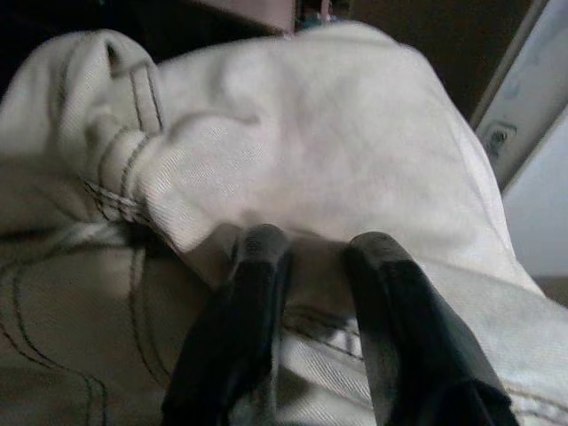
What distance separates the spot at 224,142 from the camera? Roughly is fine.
The camera is 12 cm from the spot at 224,142.
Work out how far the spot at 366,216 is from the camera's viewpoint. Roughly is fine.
Roughly 12 cm.
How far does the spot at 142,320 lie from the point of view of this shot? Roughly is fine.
Estimated at 10 cm.
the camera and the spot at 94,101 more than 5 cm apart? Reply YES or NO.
YES
